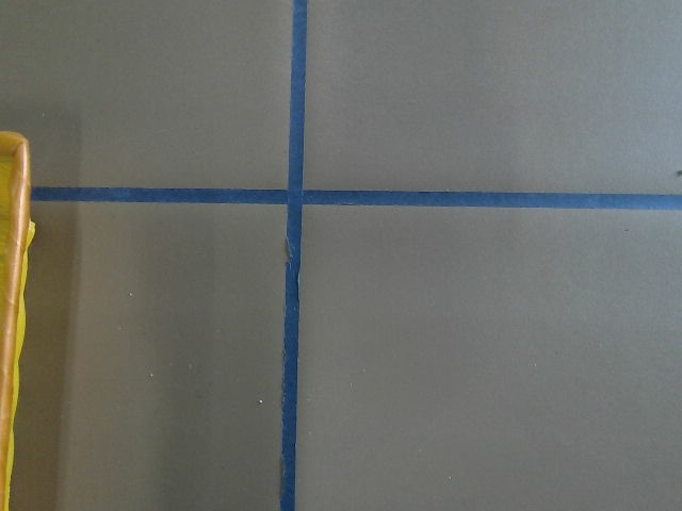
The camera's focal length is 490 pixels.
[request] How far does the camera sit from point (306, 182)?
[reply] I'd say 33.9 centimeters.
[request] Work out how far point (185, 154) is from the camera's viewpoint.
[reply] I'd estimate 34.2 centimeters.
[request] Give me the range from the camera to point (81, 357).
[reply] The camera is 33.5 centimeters from point (81, 357).
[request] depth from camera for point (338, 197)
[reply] Roughly 33.9 centimeters from the viewpoint.
